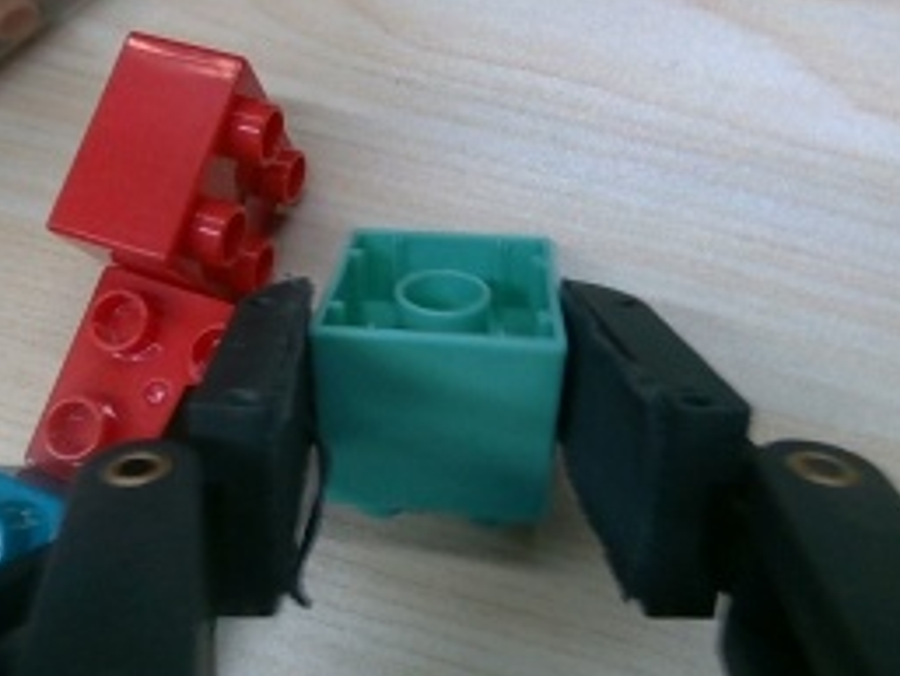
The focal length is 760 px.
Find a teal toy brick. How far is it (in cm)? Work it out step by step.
Location: (435, 330)
Edges: (431, 511), (443, 238)
Size in the image = √((443 - 431)² + (511 - 238)²) = 273 px
Real size ≈ 3.5 cm
Distance = focal length × real size / size in the image = 760 × 3.5 / 273 = 9.7 cm
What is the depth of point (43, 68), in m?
0.148
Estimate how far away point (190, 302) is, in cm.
11.0
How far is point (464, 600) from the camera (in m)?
0.115
